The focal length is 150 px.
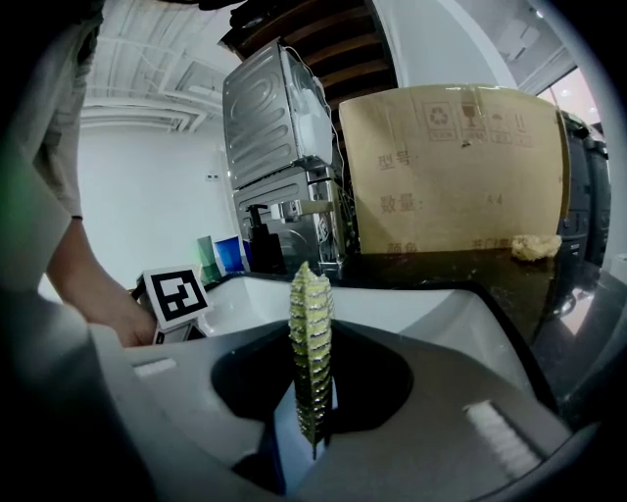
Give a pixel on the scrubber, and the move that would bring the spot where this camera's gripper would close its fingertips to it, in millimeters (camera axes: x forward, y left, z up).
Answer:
[311, 354], offset (-30, -3, -12)

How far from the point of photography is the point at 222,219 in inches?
81.98

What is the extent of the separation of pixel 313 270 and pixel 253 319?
0.190 m

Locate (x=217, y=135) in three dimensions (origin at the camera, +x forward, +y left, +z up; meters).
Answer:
(1.806, 1.638, 1.802)

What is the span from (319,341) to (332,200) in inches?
8.24

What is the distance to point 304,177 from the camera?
56.5 cm

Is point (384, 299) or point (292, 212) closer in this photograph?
point (292, 212)

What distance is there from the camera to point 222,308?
0.268 metres

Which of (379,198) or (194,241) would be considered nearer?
(379,198)

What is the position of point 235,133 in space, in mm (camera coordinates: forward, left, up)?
(630, 444, 610)

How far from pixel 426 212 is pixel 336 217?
162mm

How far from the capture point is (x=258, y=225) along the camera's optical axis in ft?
1.003

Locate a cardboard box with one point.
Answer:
[451,168]

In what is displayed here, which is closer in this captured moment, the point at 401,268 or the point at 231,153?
the point at 401,268

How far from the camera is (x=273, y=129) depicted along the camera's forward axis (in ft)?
1.802

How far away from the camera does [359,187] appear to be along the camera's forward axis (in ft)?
0.855

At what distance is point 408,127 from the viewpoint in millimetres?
183

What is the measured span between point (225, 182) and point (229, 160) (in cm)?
178.0

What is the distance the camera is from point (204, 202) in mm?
1807
